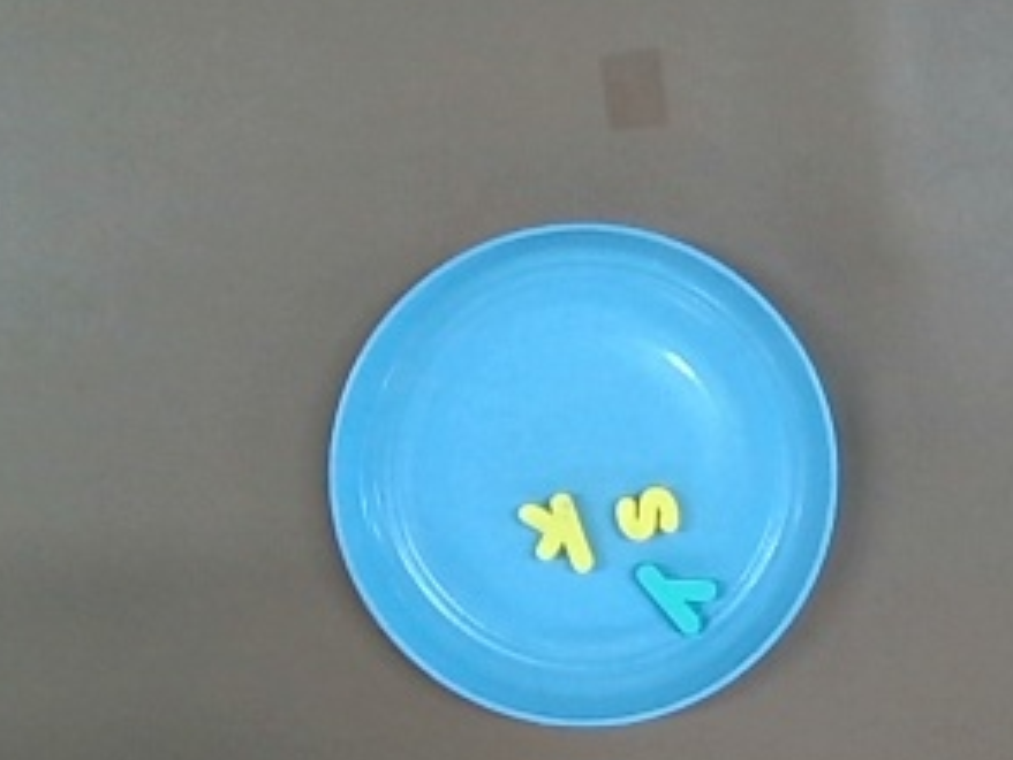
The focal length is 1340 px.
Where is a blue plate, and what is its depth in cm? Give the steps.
Location: (582, 468)
Edges: (330, 475), (834, 475)
Apparent span = 834 - 330 = 504 px
True span ≈ 19.7 cm
Depth = focal length * true span / apparent span = 1340 * 19.7 / 504 = 52.4 cm
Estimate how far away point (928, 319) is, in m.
0.539
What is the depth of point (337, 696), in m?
0.553
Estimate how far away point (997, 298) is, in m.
0.538
